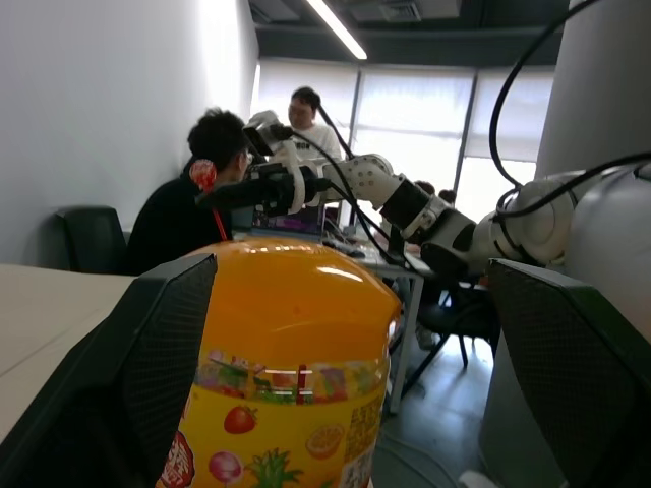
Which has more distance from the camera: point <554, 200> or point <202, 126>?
point <202, 126>

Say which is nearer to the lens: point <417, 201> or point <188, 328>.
point <188, 328>

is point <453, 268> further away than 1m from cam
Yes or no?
no

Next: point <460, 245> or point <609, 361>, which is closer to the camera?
point <609, 361>

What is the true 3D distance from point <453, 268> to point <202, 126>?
0.82m

